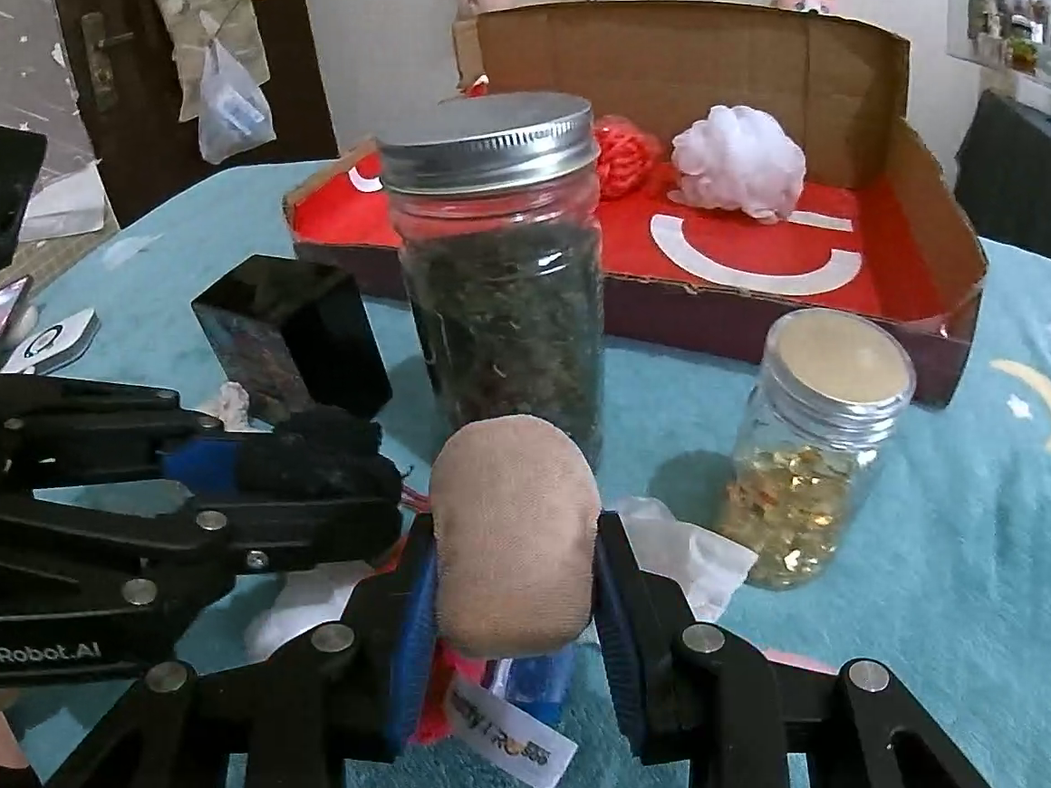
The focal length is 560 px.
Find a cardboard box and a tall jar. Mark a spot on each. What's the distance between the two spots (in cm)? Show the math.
Cardboard box: at (882, 242), depth ≈ 29.1 cm
Tall jar: at (489, 185), depth ≈ 11.8 cm
Difference in the image plane ≈ 24.5 cm
Depth difference = 29.1 − 11.8 = 17.3 cm
Straight-line distance = √(difference in the image plane² + depth difference²) = √(24.5² + 17.3²) = 30.0 cm
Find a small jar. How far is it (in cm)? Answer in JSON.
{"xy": [832, 393], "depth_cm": 11.1}
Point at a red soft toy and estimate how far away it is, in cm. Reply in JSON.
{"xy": [631, 151], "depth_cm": 34.5}
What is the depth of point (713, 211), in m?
0.349
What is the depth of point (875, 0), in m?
0.776
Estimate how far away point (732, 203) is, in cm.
32.7
